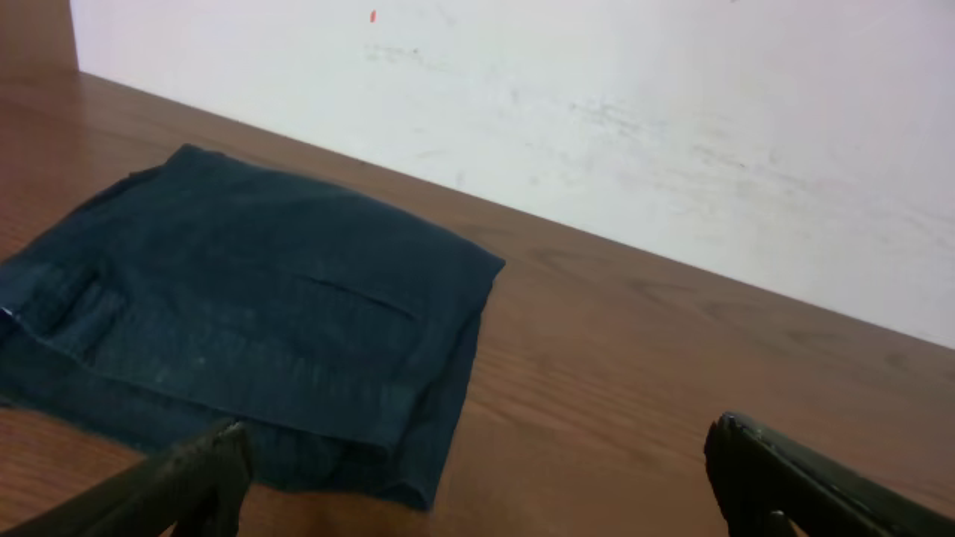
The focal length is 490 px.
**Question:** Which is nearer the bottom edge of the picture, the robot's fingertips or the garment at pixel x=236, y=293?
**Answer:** The robot's fingertips are closer to the bottom edge than the garment at pixel x=236, y=293.

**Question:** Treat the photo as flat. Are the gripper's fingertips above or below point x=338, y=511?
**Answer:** The gripper's fingertips appear above point x=338, y=511 in the photo.

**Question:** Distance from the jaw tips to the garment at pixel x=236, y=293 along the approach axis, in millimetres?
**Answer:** The approach-axis offset between the TCP and the garment at pixel x=236, y=293 is 175 millimetres.

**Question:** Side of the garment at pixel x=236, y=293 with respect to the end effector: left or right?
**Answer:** Aligning the TCP with the garment at pixel x=236, y=293 requires a shift to the left.

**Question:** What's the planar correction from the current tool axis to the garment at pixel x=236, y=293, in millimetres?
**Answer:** The sideways and vertical offset from the gripper's axis to the garment at pixel x=236, y=293 is 142 millimetres left and 64 millimetres down.

